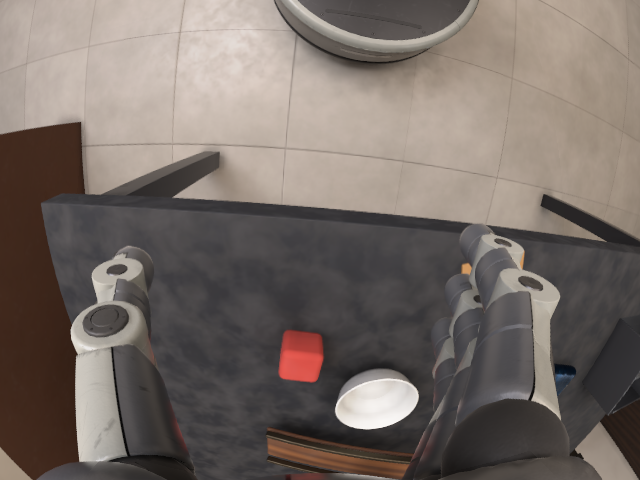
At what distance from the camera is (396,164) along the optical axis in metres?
1.02

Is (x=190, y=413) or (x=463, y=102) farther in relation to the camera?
(x=463, y=102)

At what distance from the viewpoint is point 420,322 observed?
39.1 cm

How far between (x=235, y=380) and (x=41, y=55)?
57.41 inches

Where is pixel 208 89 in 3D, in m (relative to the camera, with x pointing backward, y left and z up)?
(-0.899, 0.368, 0.496)

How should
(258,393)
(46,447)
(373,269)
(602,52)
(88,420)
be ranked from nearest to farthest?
(88,420) < (373,269) < (258,393) < (46,447) < (602,52)

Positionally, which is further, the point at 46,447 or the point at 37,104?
the point at 37,104

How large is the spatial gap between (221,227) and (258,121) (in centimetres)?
73.1

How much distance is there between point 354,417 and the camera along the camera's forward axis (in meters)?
0.42

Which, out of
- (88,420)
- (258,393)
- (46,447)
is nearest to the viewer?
(88,420)

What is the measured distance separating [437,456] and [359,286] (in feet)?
0.99

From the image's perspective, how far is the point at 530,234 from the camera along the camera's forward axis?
38.0 cm

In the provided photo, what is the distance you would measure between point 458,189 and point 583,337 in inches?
28.73

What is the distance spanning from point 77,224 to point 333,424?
0.50m

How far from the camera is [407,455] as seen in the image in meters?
0.39

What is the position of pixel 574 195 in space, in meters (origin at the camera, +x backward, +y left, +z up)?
(-1.086, -1.169, 0.204)

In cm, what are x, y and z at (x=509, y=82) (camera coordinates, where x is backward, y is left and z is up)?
(-90.9, -70.7, 58.8)

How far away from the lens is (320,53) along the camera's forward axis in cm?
87.4

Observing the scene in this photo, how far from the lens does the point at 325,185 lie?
1.04 meters

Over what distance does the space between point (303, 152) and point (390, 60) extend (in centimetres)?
40.9

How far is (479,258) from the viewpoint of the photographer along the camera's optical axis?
0.12 meters

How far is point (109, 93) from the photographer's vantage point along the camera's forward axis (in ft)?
2.84

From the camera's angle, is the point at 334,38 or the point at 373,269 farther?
the point at 334,38
